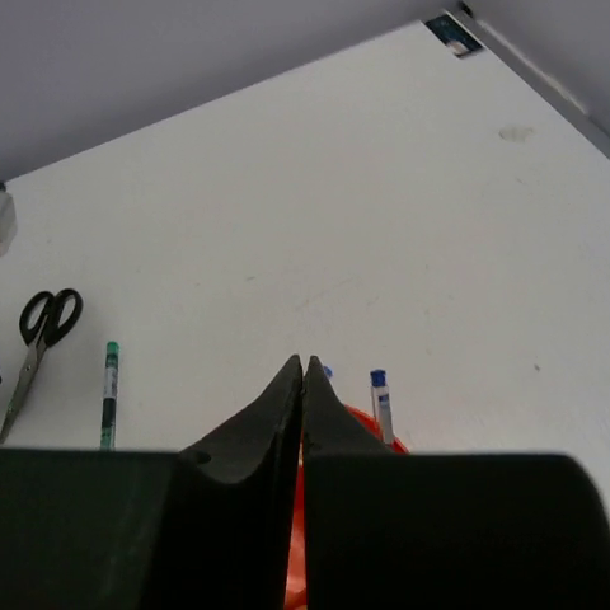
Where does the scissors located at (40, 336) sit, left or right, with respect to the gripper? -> left
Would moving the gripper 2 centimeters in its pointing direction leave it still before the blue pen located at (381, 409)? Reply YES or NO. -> YES
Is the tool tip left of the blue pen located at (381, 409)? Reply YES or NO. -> YES
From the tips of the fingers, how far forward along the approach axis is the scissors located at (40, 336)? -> 20.1 centimeters
